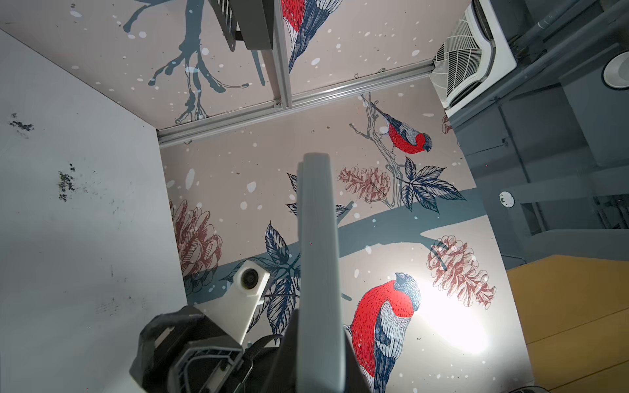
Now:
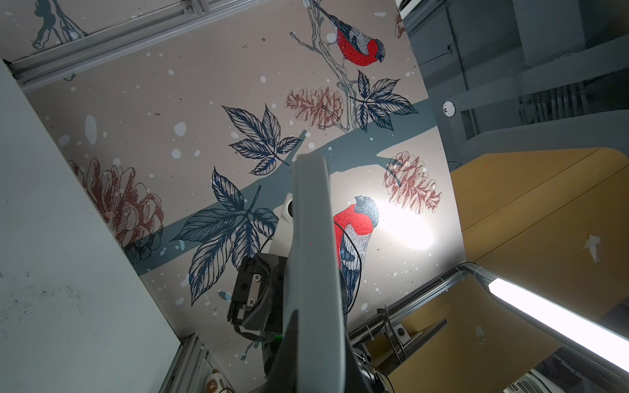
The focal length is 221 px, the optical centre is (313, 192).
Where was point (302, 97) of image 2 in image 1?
[354, 173]
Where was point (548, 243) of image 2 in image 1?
out of view
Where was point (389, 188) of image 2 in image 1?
[433, 270]
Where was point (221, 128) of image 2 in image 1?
[283, 190]
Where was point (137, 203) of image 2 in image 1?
[204, 241]
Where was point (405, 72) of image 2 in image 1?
[451, 162]
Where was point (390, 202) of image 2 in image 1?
[433, 285]
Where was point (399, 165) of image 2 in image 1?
[445, 248]
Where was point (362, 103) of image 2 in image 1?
[408, 184]
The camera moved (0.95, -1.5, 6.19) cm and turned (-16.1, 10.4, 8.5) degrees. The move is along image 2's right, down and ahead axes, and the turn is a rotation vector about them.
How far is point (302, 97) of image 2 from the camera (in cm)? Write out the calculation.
Match in image 1: (354, 173)
Lens distortion: small
With the camera's turn undone = (354, 173) rotated by (16.1, -10.4, -8.5) degrees = (306, 105)
Parallax in y = 105 - 97 = 8 px, too small to triangulate
Estimated depth: about 63.0 cm
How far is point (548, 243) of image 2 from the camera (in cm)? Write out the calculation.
Match in image 1: out of view, so can't triangulate
Estimated depth: about 102.0 cm
